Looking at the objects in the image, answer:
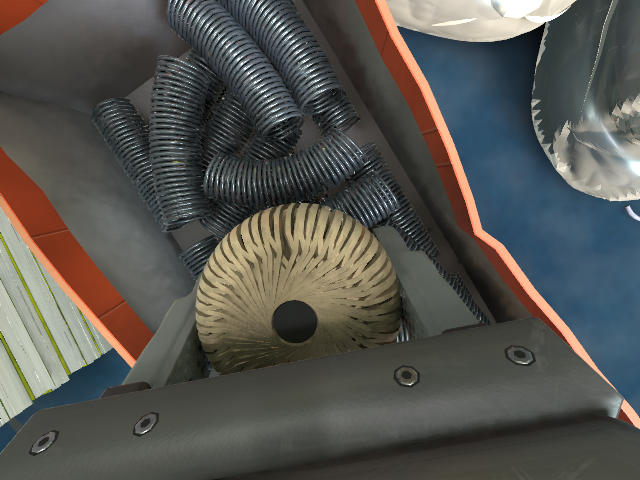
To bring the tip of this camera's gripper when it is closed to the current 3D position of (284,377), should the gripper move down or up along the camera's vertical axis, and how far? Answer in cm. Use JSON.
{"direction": "down", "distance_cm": 1.7}

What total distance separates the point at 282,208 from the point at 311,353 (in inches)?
1.95

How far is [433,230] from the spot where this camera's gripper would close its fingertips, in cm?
11.4

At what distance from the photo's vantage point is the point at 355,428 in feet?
0.16

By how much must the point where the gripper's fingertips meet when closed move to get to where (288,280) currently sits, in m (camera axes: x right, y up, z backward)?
(-0.001, -0.002, 0.059)

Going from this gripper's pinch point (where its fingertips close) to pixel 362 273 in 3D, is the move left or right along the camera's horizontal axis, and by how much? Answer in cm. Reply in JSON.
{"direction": "right", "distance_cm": 2.2}

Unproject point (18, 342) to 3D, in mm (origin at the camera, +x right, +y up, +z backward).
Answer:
(-175, -59, -175)

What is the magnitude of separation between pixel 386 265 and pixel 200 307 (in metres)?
0.06

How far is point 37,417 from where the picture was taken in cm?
6.5

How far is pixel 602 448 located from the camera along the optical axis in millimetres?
40

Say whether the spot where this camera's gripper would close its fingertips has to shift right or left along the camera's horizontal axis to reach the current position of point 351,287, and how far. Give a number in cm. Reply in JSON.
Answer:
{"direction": "right", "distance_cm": 1.8}

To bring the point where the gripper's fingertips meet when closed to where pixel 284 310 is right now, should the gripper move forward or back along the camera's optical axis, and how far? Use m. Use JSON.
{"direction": "back", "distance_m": 0.057}

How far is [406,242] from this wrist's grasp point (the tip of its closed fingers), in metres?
0.06

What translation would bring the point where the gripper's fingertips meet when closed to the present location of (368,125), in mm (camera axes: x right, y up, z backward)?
(43, 91, -61)

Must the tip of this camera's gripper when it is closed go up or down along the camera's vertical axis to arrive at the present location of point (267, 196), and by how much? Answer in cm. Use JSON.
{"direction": "up", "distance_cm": 3.4}

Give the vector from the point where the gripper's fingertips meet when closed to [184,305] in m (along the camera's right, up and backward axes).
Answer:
(-0.043, -0.015, 0.036)

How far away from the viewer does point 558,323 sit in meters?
0.12

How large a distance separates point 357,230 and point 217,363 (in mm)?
63

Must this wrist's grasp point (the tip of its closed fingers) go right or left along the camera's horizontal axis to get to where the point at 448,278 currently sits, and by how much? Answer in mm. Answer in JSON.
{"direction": "right", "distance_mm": 82}

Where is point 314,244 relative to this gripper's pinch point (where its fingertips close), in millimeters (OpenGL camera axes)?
(7, 9, 60)
